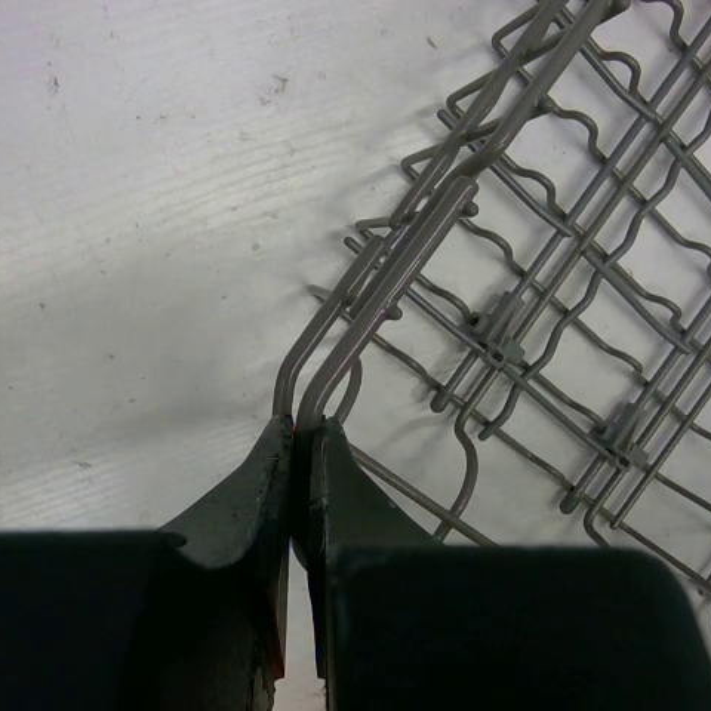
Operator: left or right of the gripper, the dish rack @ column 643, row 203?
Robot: right
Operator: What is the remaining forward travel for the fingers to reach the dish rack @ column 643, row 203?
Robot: approx. 13.1 centimetres
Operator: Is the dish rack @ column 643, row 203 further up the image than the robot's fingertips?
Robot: yes
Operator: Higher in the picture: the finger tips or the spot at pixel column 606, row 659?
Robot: the finger tips
